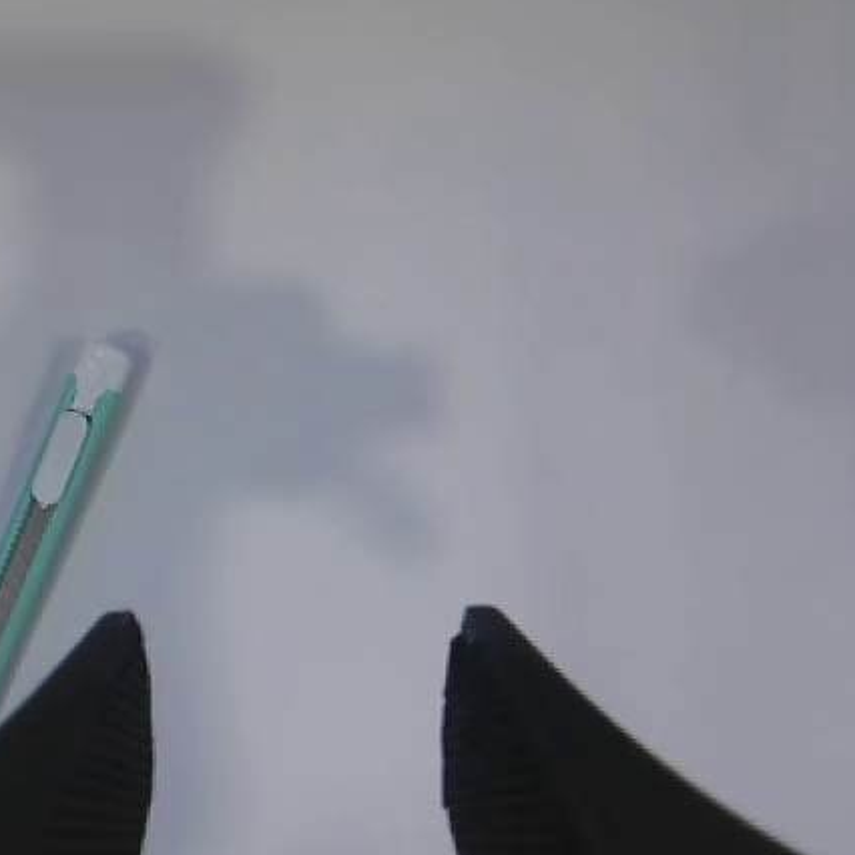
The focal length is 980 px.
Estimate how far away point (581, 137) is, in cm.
31.1
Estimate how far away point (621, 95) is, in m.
0.312
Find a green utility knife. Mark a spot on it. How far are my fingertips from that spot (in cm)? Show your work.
Where the fingertips would meet: at (293, 638), depth ~ 12.1 cm
Green utility knife: at (33, 540), depth ~ 29.2 cm
Ahead = object depth - fingertip depth = 29.2 - 12.1 = 17.1 cm
Right of the fingertips ~ -7.9 cm
Down from the fingertips ~ 0.7 cm
Distance = sqrt(ahead**2 + right**2 + down**2) = sqrt(17.1**2 + (-7.9)**2 + 0.7**2) = 18.8 cm
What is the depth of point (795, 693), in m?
0.297
